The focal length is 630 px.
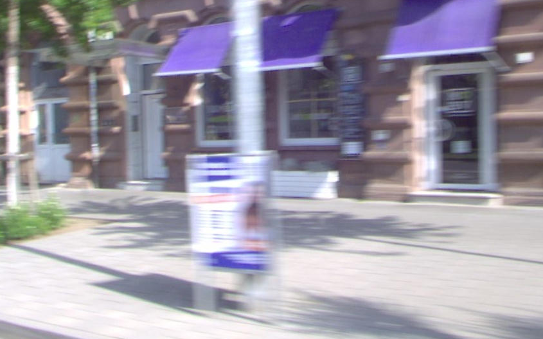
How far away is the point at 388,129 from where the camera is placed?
11.3 m

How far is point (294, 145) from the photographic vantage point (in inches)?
513

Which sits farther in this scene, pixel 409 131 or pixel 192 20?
pixel 192 20

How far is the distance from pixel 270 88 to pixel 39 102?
7.23 m

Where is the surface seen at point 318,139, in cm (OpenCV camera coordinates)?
(109, -69, 1469)

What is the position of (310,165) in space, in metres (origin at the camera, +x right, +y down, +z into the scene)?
(0.76, -0.08, 12.34)

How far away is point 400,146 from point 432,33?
2.08m

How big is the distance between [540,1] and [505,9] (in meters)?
0.53

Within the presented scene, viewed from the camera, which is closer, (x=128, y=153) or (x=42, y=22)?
(x=42, y=22)

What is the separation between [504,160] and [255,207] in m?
6.71

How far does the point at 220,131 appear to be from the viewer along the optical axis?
14009mm

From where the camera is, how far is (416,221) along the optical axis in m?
9.13

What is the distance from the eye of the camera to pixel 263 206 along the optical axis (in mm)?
4730

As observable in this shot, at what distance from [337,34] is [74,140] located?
736cm

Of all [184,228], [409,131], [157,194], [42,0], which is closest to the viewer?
[184,228]

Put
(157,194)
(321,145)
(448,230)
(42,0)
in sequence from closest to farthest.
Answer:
(448,230) → (42,0) → (321,145) → (157,194)

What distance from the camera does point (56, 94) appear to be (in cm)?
1632

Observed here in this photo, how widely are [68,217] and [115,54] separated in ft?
16.3

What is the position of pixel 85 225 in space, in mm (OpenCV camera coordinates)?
(-2985, 855, 10193)

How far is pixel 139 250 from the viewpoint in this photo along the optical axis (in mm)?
7834

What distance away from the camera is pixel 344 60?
1184 centimetres

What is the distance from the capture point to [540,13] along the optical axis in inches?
389
